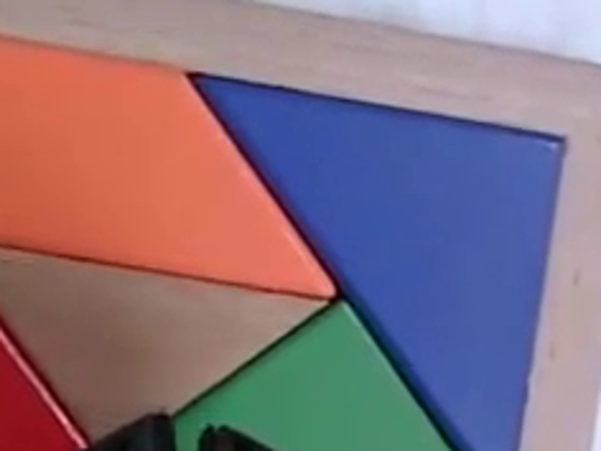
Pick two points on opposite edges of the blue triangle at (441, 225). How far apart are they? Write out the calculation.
Real size ≈ 3.3 cm
Edges: (344, 296), (559, 141)
Size in the image = √((559 - 344)² + (296 - 141)²) = 265 px
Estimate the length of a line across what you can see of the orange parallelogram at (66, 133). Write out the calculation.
Real size ≈ 2.5 cm
Edges: (46, 250), (81, 52)
Size in the image = √((81 - 46)² + (250 - 52)²) = 201 px
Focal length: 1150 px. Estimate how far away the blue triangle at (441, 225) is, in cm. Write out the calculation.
Depth = focal length × real size / size in the image = 1150 × 3.3 / 265 = 14.3 cm
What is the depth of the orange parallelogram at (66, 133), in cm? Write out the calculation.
Depth = focal length × real size / size in the image = 1150 × 2.5 / 201 = 14.3 cm
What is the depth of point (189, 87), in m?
0.143
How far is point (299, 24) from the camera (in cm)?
14.4
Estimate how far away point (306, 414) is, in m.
0.143
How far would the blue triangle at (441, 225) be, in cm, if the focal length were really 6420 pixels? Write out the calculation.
Depth = focal length × real size / size in the image = 6420 × 3.3 / 265 = 79.9 cm
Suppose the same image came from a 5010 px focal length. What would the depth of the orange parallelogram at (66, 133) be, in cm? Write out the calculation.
Depth = focal length × real size / size in the image = 5010 × 2.5 / 201 = 62.3 cm
